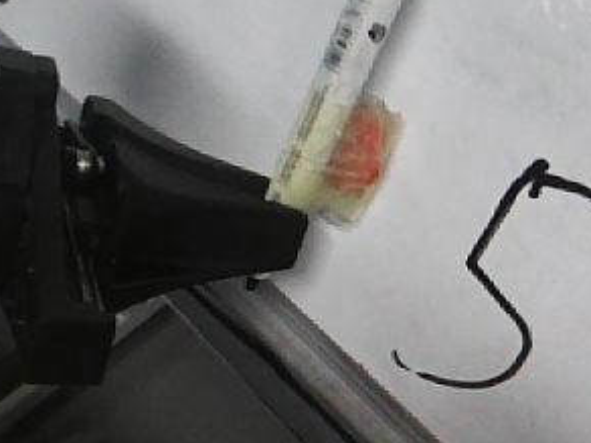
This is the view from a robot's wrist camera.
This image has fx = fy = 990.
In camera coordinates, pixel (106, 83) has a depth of 437 millimetres.
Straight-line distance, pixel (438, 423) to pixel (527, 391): 38 millimetres.
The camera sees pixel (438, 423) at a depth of 325 millimetres.
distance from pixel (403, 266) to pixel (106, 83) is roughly 175 millimetres
